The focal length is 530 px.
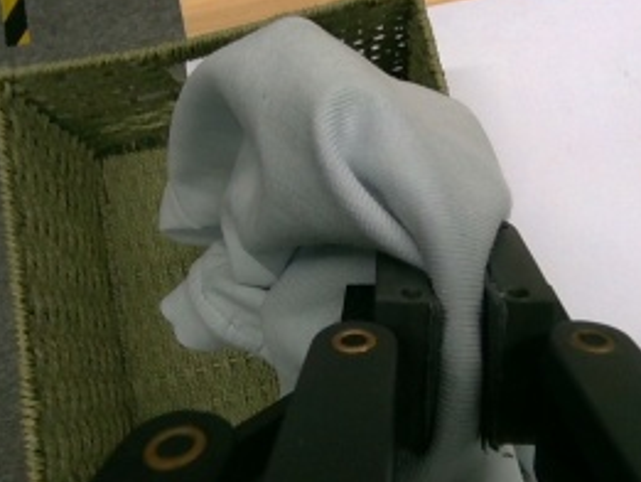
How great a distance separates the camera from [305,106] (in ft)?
0.30

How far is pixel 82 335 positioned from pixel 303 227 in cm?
29.4

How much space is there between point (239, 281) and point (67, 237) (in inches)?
9.90

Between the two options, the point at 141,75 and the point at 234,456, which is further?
the point at 141,75

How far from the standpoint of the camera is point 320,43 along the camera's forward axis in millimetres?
103

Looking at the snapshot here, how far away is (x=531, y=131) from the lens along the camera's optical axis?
0.41 m

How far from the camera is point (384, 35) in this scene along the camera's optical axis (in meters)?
0.35

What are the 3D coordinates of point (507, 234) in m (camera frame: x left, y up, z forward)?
(-0.037, 0.001, 0.102)

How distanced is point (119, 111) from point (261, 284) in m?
0.28

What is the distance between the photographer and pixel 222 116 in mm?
135

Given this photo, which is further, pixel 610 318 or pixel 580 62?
pixel 580 62

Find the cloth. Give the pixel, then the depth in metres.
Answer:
[359, 178], 0.091 metres

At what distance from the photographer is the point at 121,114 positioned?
1.262 feet

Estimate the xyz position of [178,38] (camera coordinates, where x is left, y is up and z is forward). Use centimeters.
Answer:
(30.0, 43.3, 116.3)

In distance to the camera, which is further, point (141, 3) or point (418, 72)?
point (141, 3)

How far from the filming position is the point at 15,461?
108.2cm

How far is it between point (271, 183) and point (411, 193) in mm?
27

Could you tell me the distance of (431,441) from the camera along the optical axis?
8.7 centimetres
